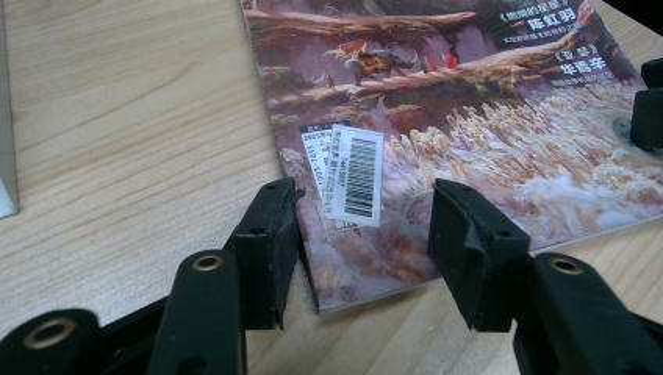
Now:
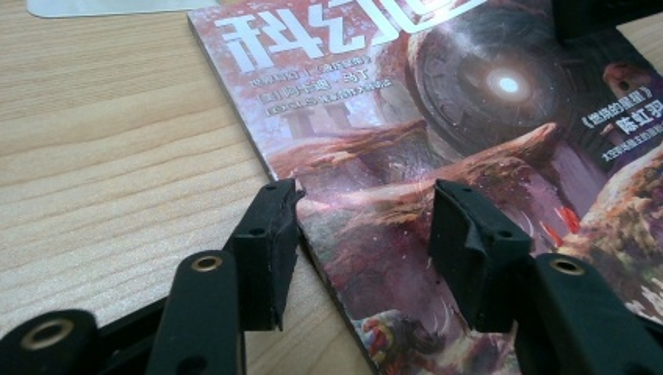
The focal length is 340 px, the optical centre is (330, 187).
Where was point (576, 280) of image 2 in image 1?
on the gripper
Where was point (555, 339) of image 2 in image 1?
on the gripper
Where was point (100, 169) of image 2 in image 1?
out of view
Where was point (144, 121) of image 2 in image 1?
out of view
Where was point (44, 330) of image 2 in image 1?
on the gripper
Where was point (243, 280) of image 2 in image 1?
on the gripper
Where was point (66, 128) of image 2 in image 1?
out of view
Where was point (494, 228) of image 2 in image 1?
on the gripper
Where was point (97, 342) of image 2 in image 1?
on the gripper
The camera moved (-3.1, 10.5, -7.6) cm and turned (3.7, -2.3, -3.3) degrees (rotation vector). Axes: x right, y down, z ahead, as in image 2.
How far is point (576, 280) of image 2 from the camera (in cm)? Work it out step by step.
Match in image 1: it moves with the camera, so can't triangulate
Depth ~ 6.0 cm
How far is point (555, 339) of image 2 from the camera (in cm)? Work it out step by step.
Match in image 1: it moves with the camera, so can't triangulate
Depth ~ 5.2 cm
